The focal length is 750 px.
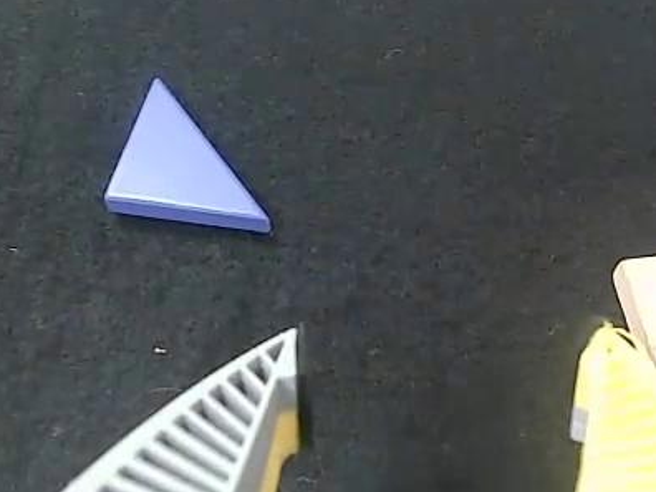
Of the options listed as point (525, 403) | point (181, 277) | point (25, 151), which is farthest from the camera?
point (25, 151)

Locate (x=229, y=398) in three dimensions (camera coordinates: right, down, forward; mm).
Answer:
(-15, 23, 114)

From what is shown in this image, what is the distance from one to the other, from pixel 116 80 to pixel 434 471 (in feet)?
0.509

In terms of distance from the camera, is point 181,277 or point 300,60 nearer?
point 181,277

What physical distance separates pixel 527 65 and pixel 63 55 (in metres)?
0.150

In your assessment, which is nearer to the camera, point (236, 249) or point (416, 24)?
point (236, 249)

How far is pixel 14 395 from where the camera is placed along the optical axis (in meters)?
0.187

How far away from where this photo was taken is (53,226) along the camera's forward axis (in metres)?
0.213

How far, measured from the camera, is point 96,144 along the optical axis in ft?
0.745

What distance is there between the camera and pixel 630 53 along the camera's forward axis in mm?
230

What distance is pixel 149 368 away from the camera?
188 millimetres

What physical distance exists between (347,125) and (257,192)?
1.38 inches

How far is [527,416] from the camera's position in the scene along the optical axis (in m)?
0.174

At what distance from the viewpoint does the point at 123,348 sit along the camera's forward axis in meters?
0.191

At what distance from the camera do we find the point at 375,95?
22.9 cm

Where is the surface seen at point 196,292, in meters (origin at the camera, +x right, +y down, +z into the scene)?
(-0.034, 0.012, 0.198)

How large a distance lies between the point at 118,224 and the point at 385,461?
0.323 ft

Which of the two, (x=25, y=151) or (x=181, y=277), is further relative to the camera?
(x=25, y=151)

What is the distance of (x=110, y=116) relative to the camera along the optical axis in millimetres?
233

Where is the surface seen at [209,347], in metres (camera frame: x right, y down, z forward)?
(-0.030, 0.025, 0.190)

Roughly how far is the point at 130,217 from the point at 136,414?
58 mm

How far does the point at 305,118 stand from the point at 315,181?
24mm

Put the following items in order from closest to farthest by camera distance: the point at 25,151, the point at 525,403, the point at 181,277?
the point at 525,403
the point at 181,277
the point at 25,151
